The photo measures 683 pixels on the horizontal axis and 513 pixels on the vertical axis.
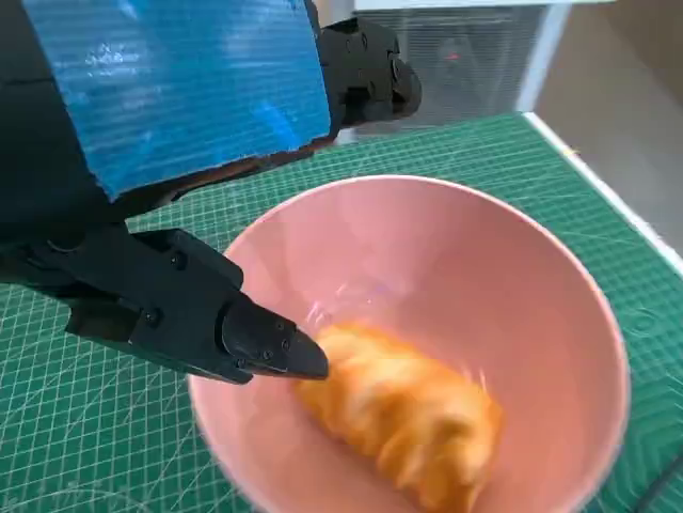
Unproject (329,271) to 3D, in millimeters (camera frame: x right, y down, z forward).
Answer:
(-7, 8, 278)

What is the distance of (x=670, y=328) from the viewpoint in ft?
1.01

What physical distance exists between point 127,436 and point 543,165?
43.8cm

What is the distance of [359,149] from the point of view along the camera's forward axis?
44.9 cm

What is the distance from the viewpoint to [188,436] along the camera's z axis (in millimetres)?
260

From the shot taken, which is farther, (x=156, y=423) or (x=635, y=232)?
(x=635, y=232)

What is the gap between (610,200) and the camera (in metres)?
0.40

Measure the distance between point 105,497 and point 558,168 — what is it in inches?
18.43

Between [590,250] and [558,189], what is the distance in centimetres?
7.8

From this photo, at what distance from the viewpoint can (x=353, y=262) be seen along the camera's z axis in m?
0.28

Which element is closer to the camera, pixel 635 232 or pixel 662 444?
pixel 662 444

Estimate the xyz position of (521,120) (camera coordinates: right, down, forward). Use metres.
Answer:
(0.212, -0.163, 0.487)

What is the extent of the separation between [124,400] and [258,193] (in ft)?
0.70

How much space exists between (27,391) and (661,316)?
0.46 metres

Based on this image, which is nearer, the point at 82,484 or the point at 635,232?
the point at 82,484

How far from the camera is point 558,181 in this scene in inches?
16.38

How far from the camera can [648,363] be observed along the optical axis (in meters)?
0.29

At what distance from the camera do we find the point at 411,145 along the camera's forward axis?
0.45 metres

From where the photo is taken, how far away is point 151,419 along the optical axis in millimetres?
267

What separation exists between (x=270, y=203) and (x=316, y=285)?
14.7 cm

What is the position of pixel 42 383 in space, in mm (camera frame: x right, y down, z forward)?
(-202, 84, 281)
